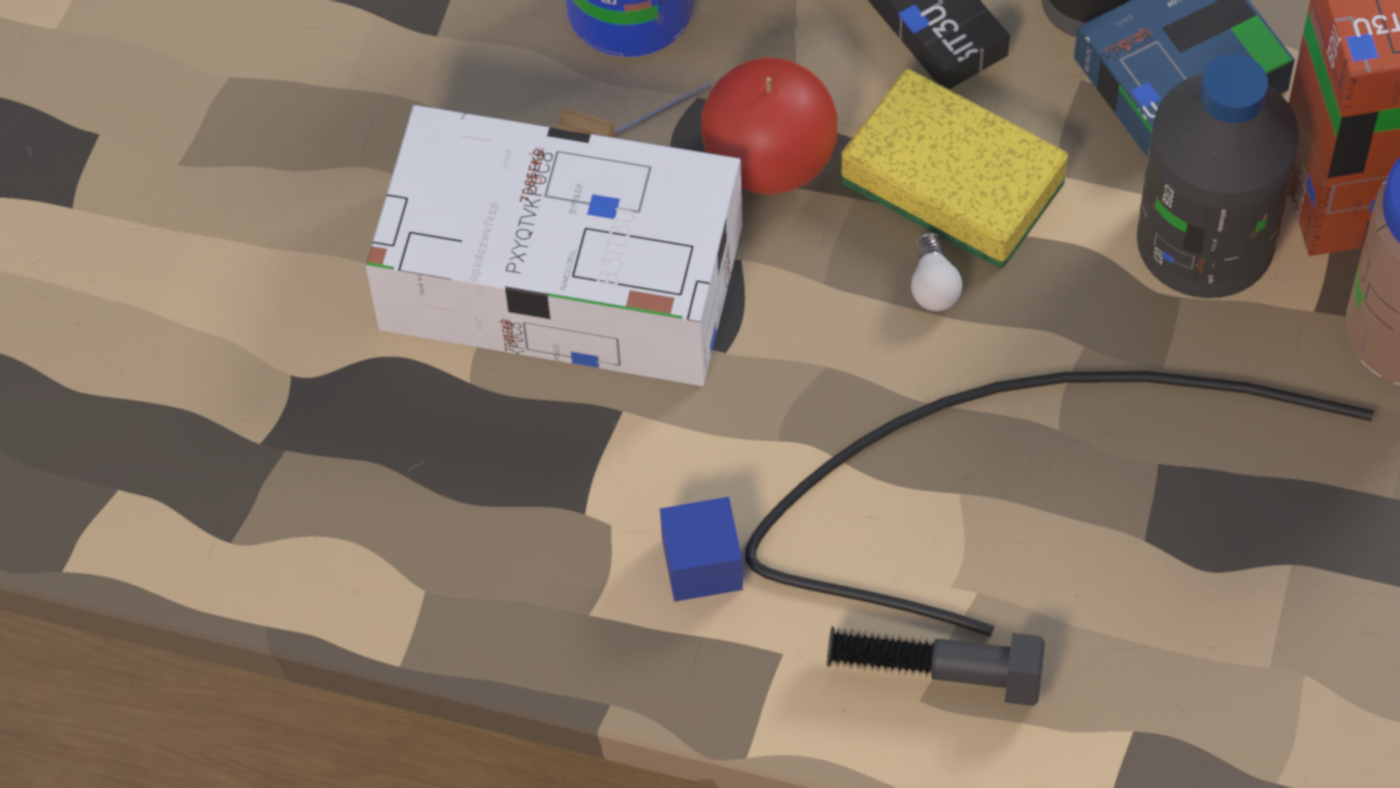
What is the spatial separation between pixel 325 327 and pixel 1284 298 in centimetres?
47.4

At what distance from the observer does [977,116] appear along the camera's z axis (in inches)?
71.55

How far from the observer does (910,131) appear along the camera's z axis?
1.814 metres

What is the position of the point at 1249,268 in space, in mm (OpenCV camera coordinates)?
(269, -61, 1779)

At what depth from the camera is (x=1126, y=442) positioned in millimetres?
1758

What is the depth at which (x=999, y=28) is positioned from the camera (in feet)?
6.075

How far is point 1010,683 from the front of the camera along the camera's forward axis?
5.478 feet

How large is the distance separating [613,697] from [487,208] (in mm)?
246

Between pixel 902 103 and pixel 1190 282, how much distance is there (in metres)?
0.170

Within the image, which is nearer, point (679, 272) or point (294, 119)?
point (679, 272)

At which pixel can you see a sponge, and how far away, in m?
(954, 168), 1.803 m

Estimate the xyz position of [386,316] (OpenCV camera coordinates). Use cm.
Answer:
(-15.4, -3.8, 178.4)

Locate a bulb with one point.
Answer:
[934, 276]

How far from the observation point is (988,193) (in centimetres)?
179.5

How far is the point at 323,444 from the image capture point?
1.768m

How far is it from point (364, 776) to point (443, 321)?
75.6cm

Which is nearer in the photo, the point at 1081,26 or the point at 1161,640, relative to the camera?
the point at 1161,640

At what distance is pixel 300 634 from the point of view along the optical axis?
1719 millimetres

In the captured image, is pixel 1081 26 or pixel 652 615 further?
pixel 1081 26
